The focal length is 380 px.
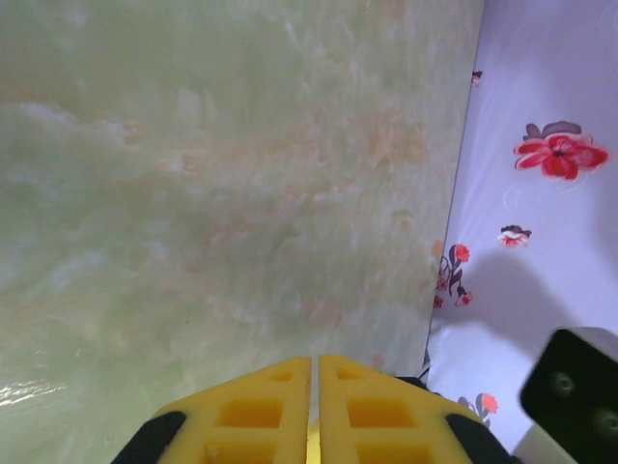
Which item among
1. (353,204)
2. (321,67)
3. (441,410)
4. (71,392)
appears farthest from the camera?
(353,204)

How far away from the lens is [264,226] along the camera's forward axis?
22.8 centimetres

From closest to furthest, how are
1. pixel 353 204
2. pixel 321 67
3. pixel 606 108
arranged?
pixel 321 67 → pixel 353 204 → pixel 606 108

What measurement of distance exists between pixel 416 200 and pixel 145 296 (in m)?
0.36

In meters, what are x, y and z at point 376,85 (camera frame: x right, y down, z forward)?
(0.057, -0.124, 0.321)

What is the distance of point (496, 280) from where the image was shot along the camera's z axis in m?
0.61

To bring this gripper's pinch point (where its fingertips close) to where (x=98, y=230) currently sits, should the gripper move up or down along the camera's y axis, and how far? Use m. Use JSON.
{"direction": "up", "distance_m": 0.030}

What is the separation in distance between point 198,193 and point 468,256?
556mm

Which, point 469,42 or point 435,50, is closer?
point 435,50

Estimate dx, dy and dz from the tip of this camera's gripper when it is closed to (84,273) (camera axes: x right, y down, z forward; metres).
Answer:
(-0.087, -0.014, 0.048)

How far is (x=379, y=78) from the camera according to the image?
0.32 meters

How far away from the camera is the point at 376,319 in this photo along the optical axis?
1.348 ft

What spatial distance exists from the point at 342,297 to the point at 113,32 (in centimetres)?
25.4

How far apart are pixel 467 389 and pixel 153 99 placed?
66.0 cm

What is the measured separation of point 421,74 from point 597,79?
32.9 cm

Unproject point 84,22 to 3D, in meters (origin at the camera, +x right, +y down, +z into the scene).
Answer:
(-0.078, -0.072, 0.130)

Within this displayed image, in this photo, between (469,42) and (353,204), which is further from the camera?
(469,42)

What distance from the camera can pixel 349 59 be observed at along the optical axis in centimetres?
27.8

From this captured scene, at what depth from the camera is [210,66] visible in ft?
0.58

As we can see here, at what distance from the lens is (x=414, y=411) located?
6.5 centimetres

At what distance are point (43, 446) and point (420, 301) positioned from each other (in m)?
0.48

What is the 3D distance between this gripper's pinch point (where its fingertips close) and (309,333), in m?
0.21

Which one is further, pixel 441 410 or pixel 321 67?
pixel 321 67

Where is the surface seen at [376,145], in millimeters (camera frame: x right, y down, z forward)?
(60, -77, 340)

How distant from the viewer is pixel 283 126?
9.00 inches

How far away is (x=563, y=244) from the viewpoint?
562mm

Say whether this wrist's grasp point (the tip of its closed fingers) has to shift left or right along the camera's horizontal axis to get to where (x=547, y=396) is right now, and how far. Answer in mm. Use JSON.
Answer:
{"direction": "right", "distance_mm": 93}
